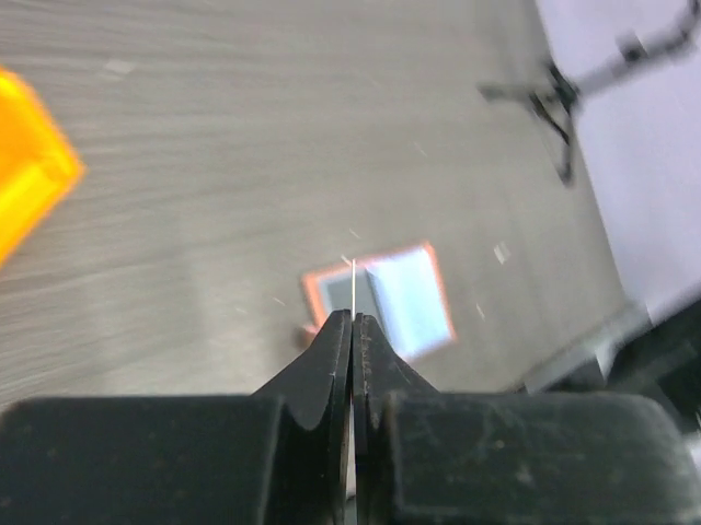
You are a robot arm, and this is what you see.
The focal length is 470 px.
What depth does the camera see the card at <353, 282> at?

17 inches

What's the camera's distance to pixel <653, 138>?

28 inches

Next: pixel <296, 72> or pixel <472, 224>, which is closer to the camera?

pixel <296, 72>

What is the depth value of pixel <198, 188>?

15 inches

